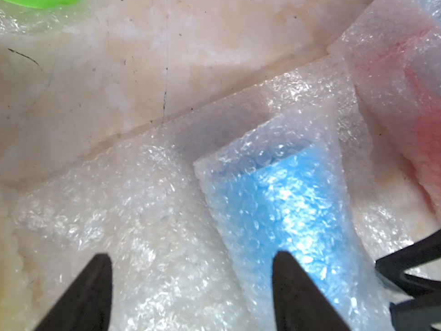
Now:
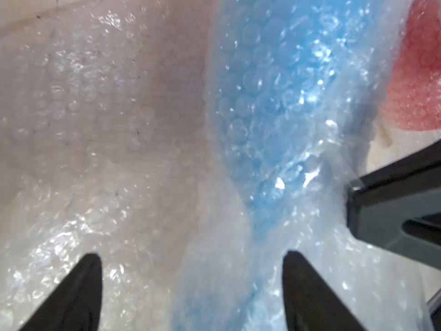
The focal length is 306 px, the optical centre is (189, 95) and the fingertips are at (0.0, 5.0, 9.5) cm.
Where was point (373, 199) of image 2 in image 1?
[406, 307]
